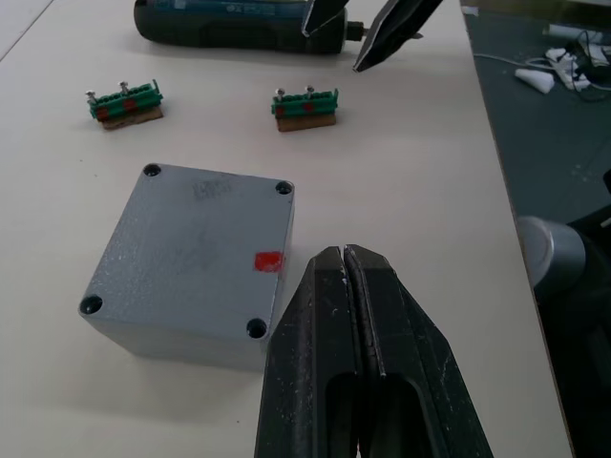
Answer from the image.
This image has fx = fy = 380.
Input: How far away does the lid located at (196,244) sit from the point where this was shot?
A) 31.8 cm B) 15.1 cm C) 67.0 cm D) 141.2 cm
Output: B)
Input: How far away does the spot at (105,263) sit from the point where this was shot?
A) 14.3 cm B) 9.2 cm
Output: A)
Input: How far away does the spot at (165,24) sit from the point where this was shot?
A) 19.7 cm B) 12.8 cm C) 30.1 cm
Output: C)
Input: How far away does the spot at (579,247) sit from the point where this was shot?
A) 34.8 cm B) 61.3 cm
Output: A)
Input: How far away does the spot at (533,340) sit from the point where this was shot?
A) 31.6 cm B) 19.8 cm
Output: B)
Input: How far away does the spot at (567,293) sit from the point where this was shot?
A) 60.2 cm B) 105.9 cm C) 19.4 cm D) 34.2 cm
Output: D)
